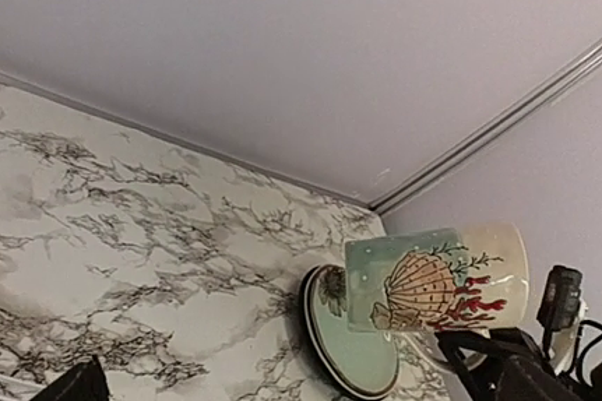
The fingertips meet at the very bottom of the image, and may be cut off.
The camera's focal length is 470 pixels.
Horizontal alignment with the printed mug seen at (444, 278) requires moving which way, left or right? right
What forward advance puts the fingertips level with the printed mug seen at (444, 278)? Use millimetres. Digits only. 195
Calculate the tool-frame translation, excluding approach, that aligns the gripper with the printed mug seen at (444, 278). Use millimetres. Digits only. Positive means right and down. (107, 137)
